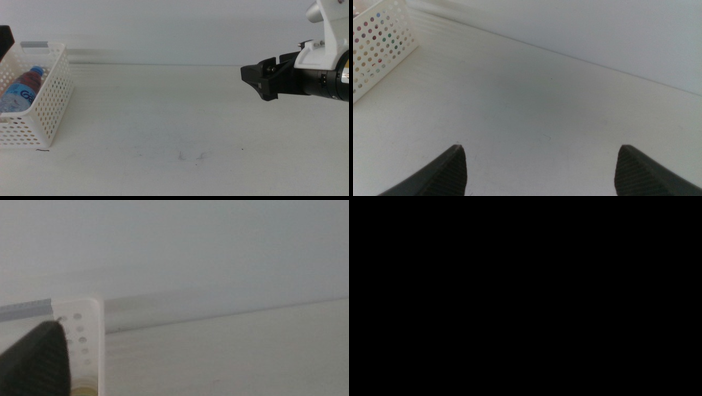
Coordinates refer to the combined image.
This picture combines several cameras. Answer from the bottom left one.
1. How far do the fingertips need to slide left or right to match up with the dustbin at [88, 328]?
left: 12.5 centimeters
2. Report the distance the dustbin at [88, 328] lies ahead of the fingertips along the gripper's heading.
35.1 centimeters
